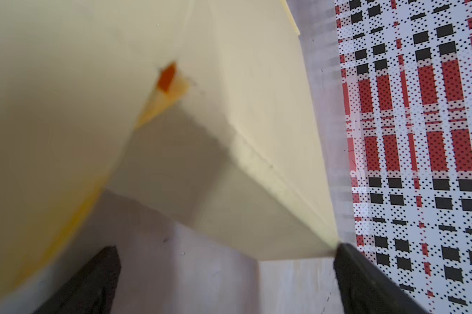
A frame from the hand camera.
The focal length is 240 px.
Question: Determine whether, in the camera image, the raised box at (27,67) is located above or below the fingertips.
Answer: above

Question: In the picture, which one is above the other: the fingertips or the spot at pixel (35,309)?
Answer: the fingertips

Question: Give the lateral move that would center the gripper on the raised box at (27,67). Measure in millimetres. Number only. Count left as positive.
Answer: 34

